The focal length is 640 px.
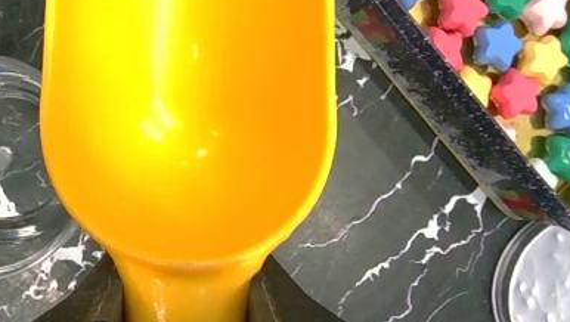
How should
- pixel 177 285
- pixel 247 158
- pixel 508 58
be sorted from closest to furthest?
1. pixel 177 285
2. pixel 247 158
3. pixel 508 58

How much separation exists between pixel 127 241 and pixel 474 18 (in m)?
0.243

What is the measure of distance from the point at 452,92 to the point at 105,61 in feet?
0.602

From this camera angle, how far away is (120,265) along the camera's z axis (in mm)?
114

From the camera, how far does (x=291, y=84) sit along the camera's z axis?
0.440ft

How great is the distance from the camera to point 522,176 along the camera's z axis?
293 mm

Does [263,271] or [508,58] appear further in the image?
[508,58]

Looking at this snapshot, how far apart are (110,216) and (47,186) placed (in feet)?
0.586

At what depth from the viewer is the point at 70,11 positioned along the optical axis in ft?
0.418

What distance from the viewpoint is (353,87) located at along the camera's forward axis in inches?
12.53

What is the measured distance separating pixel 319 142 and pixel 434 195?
219 millimetres

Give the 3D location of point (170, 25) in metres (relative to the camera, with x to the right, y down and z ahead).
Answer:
(-0.026, -0.030, 0.141)

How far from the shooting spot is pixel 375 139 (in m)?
0.324

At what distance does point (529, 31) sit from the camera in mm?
337

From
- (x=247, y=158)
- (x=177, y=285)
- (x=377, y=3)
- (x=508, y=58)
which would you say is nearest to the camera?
(x=177, y=285)

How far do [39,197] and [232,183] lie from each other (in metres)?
0.180

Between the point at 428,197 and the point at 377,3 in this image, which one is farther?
the point at 428,197

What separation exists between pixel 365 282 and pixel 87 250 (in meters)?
0.138

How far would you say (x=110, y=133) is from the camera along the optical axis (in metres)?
0.131

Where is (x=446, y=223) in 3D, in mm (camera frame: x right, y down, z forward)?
(80, 32, 337)

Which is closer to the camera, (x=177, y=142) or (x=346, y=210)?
(x=177, y=142)

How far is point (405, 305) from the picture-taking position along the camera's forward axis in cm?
33.4

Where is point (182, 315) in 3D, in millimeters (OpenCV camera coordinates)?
(-18, 27, 111)
